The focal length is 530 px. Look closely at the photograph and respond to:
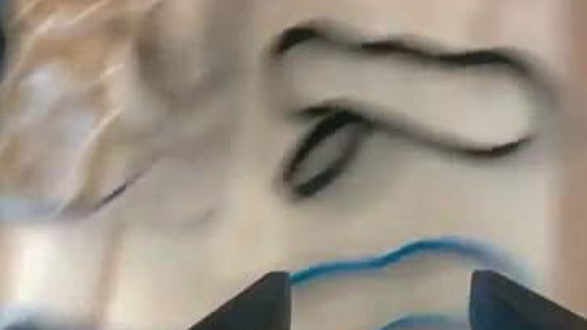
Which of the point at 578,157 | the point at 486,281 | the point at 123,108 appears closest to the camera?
the point at 486,281

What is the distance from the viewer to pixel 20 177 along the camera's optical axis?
29.2cm

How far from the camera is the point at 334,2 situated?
302mm

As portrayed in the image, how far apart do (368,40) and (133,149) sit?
5.51 inches

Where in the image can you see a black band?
(409, 95)

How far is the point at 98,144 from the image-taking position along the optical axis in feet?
0.927

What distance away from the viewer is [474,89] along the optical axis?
27.2 cm

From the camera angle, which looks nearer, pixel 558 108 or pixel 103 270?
pixel 558 108

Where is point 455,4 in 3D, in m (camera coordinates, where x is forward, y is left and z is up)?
(0.287, -0.088, 0.087)

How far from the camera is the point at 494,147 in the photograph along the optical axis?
26.1cm

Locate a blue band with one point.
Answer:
(385,307)

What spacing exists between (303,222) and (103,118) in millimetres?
115

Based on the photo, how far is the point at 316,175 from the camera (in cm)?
27.0

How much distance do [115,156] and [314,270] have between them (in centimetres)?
12.3

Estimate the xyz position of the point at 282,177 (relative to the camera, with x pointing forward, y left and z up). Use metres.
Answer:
(0.277, 0.005, -0.007)

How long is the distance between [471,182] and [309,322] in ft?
0.351

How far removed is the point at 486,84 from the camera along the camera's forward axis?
0.891 feet

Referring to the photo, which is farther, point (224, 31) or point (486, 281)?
point (224, 31)

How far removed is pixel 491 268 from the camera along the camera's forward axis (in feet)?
0.808
